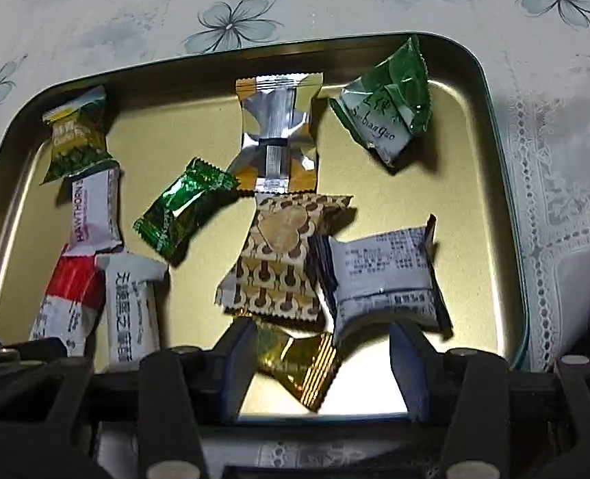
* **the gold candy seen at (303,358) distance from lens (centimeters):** 22
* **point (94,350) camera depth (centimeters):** 26
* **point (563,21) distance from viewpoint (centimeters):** 29
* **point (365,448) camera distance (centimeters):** 20
